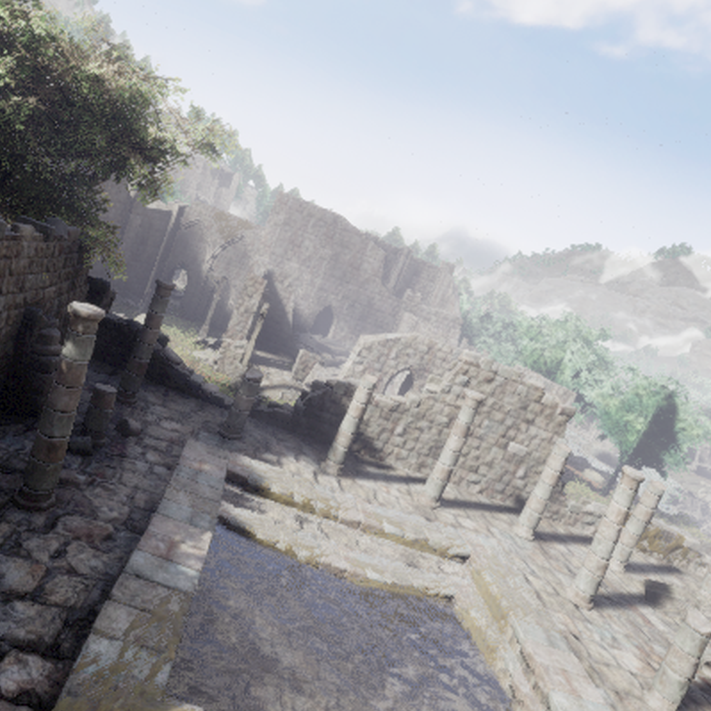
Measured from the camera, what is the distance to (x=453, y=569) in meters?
16.2

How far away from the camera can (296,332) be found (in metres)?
45.2

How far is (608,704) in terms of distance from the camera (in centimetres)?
1251

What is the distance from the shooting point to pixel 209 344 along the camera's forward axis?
3735cm

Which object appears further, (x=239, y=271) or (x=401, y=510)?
(x=239, y=271)

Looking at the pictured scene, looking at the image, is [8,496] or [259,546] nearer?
[8,496]

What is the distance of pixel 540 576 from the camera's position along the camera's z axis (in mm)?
17294

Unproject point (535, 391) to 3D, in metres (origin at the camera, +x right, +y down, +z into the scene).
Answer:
(6.56, 1.26, 21.67)

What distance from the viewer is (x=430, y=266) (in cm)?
6226

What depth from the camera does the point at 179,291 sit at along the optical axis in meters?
61.5

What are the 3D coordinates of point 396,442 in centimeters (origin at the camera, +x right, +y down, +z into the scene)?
(145, 318, 2140)

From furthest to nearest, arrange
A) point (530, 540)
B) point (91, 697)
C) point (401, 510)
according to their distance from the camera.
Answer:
point (530, 540)
point (401, 510)
point (91, 697)

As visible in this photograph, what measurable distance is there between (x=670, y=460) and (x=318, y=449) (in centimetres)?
2781

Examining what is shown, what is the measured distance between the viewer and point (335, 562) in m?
14.1

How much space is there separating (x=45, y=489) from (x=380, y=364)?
23.9 m

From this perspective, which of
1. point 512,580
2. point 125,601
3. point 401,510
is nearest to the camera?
point 125,601

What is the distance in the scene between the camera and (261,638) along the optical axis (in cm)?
1027

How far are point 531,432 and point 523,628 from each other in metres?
9.76

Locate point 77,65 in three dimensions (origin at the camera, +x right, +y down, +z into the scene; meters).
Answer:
(-5.82, -6.08, 11.22)

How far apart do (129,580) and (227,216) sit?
42.8 m

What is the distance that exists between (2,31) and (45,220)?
580cm

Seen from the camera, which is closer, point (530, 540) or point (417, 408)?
point (530, 540)

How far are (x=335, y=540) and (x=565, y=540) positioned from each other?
10280mm
